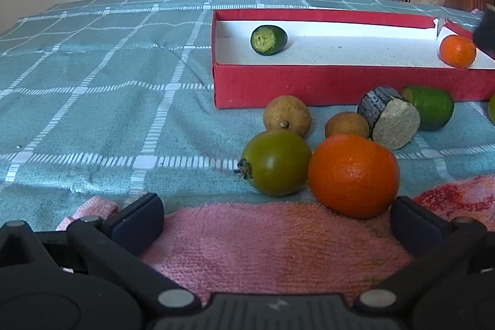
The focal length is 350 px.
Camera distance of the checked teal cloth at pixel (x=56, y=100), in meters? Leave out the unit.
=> 0.248
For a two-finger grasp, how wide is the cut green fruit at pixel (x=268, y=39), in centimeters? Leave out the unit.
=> 3.8
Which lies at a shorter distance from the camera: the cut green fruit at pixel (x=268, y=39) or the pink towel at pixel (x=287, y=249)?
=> pink towel
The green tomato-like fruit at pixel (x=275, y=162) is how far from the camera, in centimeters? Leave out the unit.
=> 15.7
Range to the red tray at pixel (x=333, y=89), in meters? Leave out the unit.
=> 0.250
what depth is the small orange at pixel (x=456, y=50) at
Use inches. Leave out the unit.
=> 13.6
